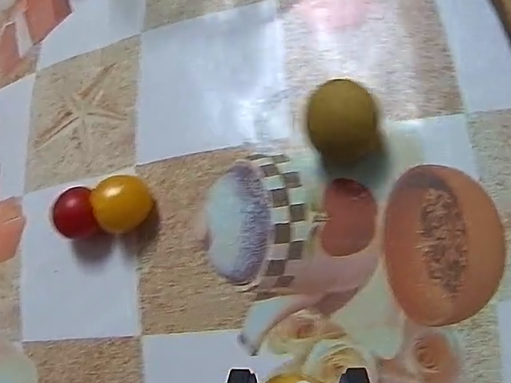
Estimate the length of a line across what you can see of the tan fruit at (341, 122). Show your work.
Physical size ≈ 2.4 cm
Edges: (304, 126), (379, 119)
Size in the image = √((379 - 304)² + (126 - 119)²) = 75 px
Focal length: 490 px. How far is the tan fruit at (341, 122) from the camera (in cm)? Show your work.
Distance from the camera = focal length · physical size / size in the image = 490 · 2.4 / 75 = 15.7 cm
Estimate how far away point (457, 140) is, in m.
0.159
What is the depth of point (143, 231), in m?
0.180
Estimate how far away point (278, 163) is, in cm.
17.2
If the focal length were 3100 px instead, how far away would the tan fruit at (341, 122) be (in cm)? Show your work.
Distance from the camera = focal length · physical size / size in the image = 3100 · 2.4 / 75 = 99.2 cm
